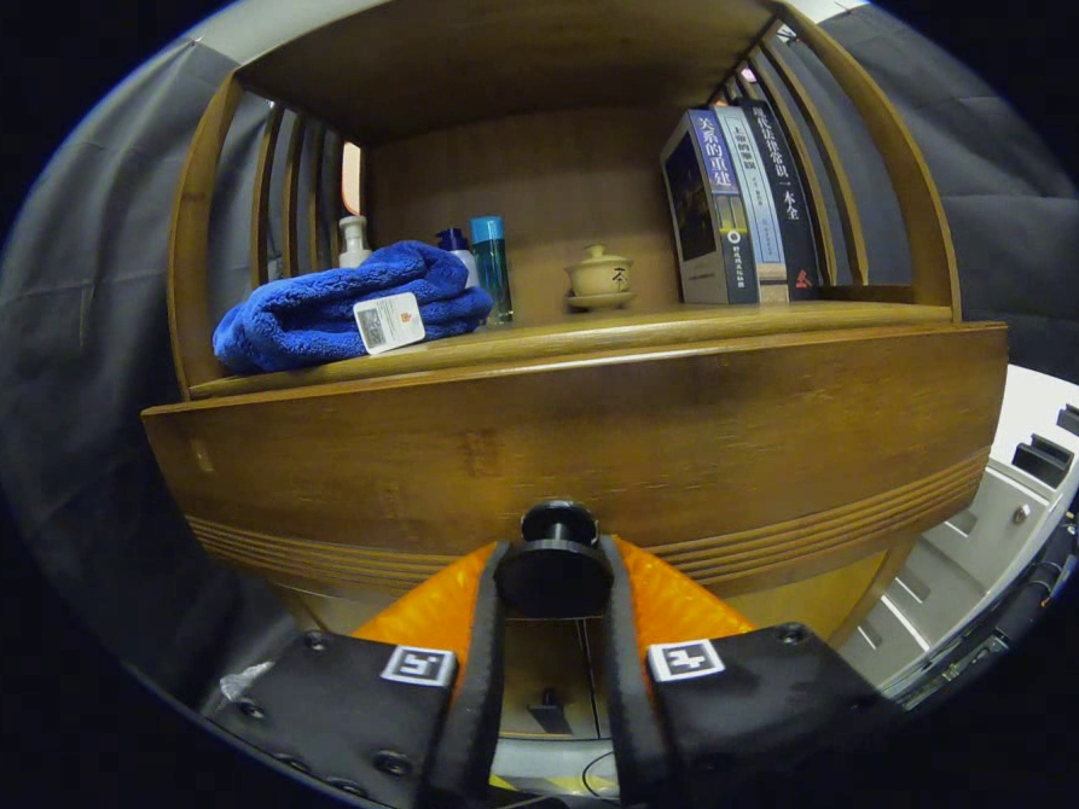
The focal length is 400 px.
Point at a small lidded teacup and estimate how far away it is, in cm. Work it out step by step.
Pixel: (599, 277)
Opposite edges: (569, 278), (630, 278)
Size in pixels = 630 − 569 = 61 px
Real size ≈ 7.5 cm
Depth = focal length × real size ÷ size in pixels = 400 × 7.5 ÷ 61 = 49.2 cm
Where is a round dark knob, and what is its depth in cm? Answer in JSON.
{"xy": [556, 569], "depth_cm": 10.9}
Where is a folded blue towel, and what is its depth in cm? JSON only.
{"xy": [338, 309], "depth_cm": 20.3}
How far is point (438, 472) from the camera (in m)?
0.150
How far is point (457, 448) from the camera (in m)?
0.147
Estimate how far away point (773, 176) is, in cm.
30.9
